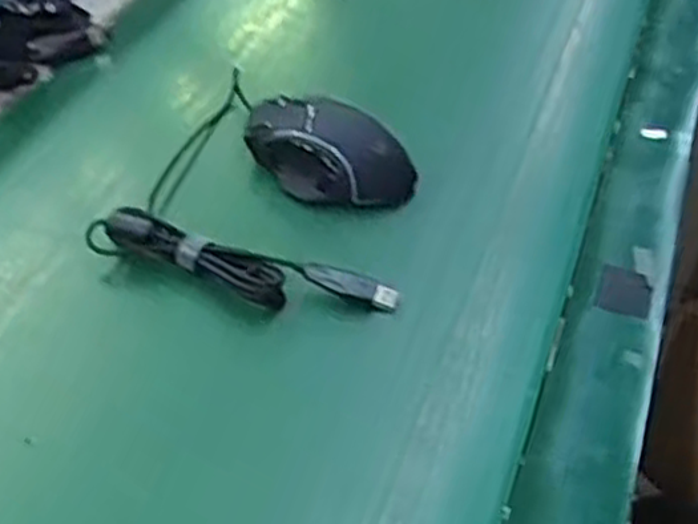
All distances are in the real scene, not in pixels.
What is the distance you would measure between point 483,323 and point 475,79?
2.598 ft

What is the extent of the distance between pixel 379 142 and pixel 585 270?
5.53 inches

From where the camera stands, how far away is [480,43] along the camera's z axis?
3.691 feet

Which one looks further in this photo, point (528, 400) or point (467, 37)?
point (467, 37)

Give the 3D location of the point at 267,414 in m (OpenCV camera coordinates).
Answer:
(-0.041, 0.077, 0.461)

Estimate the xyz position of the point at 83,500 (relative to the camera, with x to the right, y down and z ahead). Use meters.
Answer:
(-0.123, 0.111, 0.425)

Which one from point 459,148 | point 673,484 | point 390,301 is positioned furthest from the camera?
point 459,148

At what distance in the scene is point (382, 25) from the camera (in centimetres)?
114.5

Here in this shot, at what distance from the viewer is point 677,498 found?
3.603 feet

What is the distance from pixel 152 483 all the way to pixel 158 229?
0.481 feet

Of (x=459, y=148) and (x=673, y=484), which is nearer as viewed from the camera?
(x=673, y=484)

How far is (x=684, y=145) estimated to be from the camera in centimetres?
59.4

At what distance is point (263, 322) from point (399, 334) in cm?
7.3

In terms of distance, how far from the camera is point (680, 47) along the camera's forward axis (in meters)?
0.697

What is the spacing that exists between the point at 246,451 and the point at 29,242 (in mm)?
189

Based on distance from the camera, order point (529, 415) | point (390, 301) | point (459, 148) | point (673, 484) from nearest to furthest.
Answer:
point (529, 415)
point (390, 301)
point (673, 484)
point (459, 148)

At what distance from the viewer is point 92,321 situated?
0.489 m

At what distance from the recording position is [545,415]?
0.440 m

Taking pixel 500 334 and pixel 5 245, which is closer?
pixel 500 334

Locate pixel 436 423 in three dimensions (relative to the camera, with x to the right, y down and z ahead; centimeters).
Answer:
(4.2, 7.8, 44.2)

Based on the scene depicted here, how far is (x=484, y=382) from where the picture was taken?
1.483 feet

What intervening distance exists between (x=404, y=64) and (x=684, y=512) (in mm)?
662

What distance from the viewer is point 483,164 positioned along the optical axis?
4.558ft
